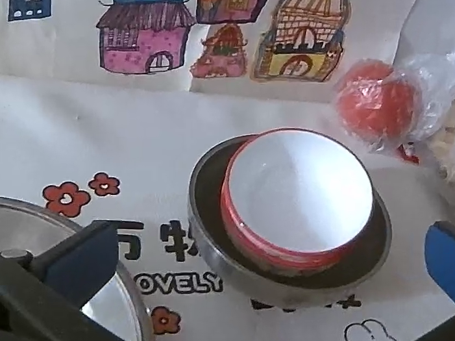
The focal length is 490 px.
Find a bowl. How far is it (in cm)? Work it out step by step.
Position in the image: (296, 199)
Edges: (224, 176), (365, 223)
Size in the image = sqrt((365 - 224)**2 + (223 - 176)**2) = 149 px
True size ~ 8.6 cm
Depth = focal length * true size / size in the image = 490 * 8.6 / 149 = 28.3 cm
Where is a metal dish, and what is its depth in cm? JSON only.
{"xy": [311, 290], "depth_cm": 24.8}
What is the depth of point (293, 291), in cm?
24.7
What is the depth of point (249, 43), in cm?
41.8
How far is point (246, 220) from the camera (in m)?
0.260
